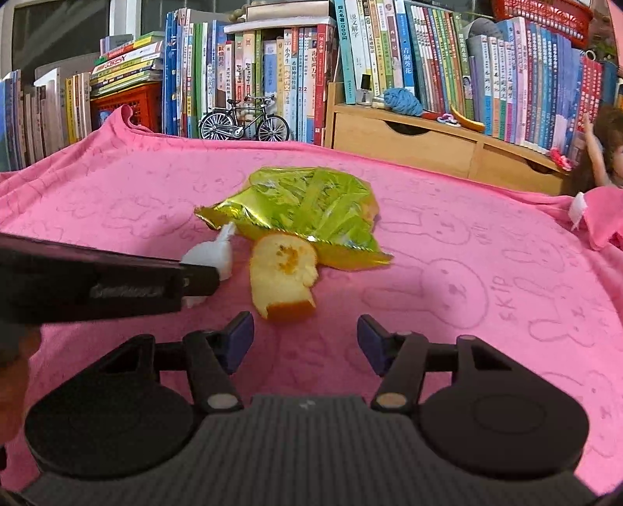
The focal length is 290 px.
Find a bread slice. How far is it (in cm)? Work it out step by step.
Location: (284, 273)
Edge pixels: (283, 233), (283, 319)
Size in the image = 319 - 233 = 86 px
Actual size ≈ 5.6 cm
Distance = focal length · actual size / size in the image = 290 · 5.6 / 86 = 18.9 cm
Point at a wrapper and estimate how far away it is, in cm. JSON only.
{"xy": [307, 206], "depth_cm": 22.5}
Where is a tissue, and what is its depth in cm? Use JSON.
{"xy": [213, 248], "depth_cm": 19.4}
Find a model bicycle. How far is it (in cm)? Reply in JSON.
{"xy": [245, 121], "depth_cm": 50.9}
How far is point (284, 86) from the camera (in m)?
0.474
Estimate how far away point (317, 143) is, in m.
0.484
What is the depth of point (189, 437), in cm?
4.4
